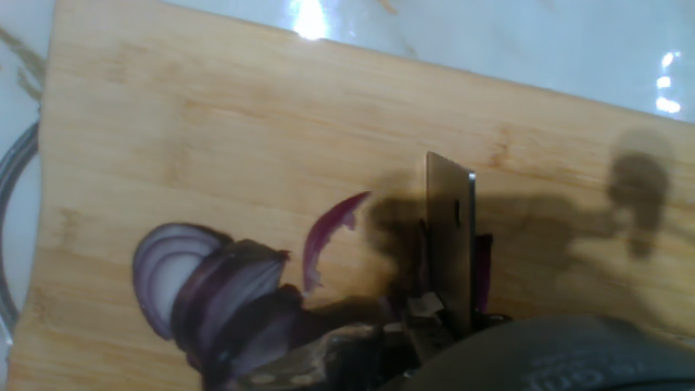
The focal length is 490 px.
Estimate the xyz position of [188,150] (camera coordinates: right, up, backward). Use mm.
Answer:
(-75, 22, -221)

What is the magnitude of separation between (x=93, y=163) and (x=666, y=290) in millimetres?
274

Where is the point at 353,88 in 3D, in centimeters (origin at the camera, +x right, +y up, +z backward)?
(-0.1, 4.9, -21.8)

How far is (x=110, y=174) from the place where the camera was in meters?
0.22

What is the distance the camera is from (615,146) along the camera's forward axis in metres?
0.23

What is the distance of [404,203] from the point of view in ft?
0.74

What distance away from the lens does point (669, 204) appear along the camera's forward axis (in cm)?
23.0

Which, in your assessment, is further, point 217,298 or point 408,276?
point 408,276

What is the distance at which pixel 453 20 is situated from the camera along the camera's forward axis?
233 millimetres

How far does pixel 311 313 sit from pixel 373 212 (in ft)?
0.18

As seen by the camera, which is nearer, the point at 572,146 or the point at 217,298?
the point at 217,298

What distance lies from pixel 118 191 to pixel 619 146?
228 millimetres

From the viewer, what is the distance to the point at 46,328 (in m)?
0.23

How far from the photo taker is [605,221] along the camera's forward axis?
0.23 metres

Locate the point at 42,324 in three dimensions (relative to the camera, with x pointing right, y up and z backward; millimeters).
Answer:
(-147, -59, -233)

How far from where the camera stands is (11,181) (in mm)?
238

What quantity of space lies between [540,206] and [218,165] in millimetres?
149

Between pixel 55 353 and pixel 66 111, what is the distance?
0.12 metres

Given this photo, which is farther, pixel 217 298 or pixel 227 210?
pixel 227 210

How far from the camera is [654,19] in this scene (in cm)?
23.4

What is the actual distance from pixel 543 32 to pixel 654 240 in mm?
111
